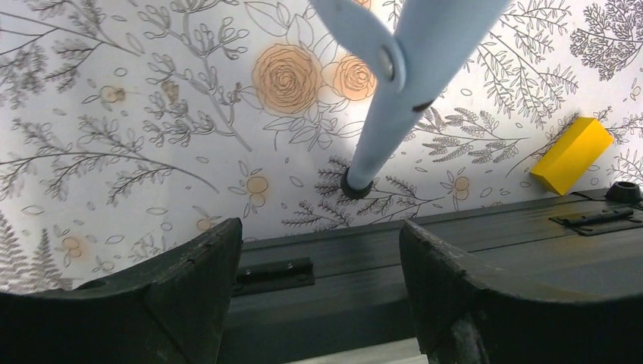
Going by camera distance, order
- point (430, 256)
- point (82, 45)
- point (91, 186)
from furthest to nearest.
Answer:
point (91, 186) → point (82, 45) → point (430, 256)

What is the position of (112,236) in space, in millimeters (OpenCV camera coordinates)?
(-128, 31, 196)

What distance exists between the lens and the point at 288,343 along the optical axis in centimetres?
13.9

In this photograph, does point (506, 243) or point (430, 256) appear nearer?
point (430, 256)

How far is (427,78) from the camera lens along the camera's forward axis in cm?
6.3

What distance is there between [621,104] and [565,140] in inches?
2.01

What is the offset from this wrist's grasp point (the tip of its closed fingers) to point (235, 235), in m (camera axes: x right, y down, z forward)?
(-0.035, 0.003, -0.010)

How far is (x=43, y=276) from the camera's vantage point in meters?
0.197

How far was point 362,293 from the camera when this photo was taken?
14.8 cm

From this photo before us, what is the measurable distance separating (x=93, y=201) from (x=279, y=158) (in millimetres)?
111

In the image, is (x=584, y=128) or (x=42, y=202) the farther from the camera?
(x=584, y=128)

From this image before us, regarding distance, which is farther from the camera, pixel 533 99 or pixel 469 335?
pixel 533 99

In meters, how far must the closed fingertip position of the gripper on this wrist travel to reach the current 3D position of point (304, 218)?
0.065

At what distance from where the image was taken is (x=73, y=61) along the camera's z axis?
167 millimetres

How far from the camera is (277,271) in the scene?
17.5cm

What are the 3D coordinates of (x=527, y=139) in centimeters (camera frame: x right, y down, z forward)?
(14.0, -3.2, 22.2)

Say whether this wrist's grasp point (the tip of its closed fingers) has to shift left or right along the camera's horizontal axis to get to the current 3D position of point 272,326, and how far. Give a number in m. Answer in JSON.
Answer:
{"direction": "left", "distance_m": 0.020}

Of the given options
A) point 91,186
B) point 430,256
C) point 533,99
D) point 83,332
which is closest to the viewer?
point 83,332

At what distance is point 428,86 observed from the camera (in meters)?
0.066

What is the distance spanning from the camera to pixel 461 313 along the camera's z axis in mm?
81

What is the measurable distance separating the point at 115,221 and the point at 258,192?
3.43 inches

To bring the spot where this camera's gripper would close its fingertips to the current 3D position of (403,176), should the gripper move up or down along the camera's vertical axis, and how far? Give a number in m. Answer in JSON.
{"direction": "up", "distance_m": 0.025}

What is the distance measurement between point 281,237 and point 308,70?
0.105m

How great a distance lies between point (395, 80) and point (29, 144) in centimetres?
20.6

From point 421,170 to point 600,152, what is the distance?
0.413ft

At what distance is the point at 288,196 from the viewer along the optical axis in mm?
207

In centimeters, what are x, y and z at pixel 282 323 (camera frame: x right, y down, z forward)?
(-1.8, 6.1, 14.4)
